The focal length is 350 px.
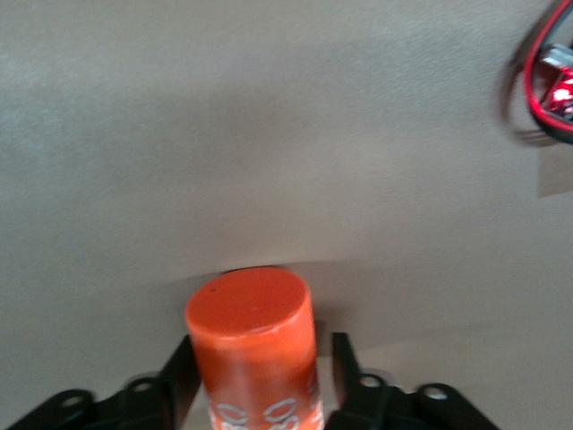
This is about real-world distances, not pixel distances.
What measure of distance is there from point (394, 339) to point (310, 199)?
0.271ft

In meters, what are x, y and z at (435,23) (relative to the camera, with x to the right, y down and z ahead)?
(0.051, -0.068, 0.120)

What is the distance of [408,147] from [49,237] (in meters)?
0.14

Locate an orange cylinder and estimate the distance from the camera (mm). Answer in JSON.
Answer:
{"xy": [255, 345], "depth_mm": 109}

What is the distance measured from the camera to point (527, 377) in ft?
0.59

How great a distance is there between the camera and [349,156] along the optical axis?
0.13 metres

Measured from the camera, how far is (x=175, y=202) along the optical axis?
5.29 inches

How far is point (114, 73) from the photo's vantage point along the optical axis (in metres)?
0.12

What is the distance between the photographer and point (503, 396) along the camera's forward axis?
0.603 ft

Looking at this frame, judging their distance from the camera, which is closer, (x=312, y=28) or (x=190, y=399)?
(x=312, y=28)

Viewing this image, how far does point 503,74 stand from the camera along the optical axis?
0.420ft

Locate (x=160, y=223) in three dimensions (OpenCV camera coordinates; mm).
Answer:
(-51, 2, 137)

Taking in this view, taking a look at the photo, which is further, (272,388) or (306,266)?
(306,266)

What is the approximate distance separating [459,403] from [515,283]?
8.6cm

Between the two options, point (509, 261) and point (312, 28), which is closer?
point (312, 28)

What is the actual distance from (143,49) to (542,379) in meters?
0.24

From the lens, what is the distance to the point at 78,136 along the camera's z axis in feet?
0.41

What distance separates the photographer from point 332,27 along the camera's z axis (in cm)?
11.8
